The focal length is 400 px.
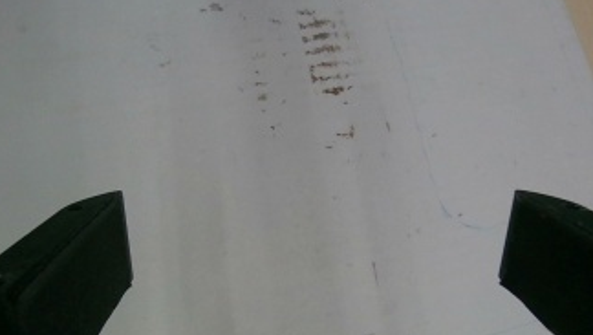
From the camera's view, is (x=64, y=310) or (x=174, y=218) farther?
(x=174, y=218)

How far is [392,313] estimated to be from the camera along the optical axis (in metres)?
0.259

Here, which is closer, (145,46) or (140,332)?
(140,332)

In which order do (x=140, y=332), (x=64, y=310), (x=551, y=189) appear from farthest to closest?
(x=551, y=189), (x=140, y=332), (x=64, y=310)

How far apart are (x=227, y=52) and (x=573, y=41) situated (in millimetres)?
329

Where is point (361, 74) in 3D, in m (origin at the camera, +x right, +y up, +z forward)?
(0.049, 0.070, 0.305)

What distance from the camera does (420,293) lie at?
0.269m

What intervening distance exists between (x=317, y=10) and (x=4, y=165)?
236 mm

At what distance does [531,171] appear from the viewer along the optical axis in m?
0.328

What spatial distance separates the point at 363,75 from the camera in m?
0.305

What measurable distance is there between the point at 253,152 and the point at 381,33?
148mm

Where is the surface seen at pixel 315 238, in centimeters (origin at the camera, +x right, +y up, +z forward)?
(1.2, -4.7, 25.8)

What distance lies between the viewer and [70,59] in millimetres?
245

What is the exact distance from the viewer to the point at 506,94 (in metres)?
0.342

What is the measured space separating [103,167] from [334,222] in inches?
5.85

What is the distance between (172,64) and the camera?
0.865ft

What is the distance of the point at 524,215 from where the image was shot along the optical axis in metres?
0.090

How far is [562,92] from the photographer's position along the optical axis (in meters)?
0.363

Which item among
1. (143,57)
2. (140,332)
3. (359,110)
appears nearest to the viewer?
(140,332)

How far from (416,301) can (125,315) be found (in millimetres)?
183

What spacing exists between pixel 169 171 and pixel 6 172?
8.9 cm

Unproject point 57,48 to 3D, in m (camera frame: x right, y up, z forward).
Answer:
(-0.150, 0.075, 0.245)

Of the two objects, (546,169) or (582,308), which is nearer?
(582,308)
